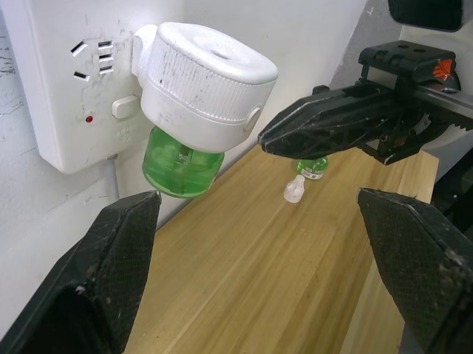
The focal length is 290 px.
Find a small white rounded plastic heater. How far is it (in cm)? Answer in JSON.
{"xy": [208, 85], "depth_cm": 11.3}
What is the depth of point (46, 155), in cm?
15.0
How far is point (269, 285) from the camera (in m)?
0.327
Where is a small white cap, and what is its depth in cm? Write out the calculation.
Position in the image: (294, 188)
Endpoints: (289, 201), (302, 175)
Span in the image = √((302 − 289)² + (201 − 175)²) = 29 px
Actual span ≈ 4.1 cm
Distance from the camera = focal length × actual span ÷ span in the image = 290 × 4.1 ÷ 29 = 41.0 cm
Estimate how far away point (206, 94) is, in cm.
11.6
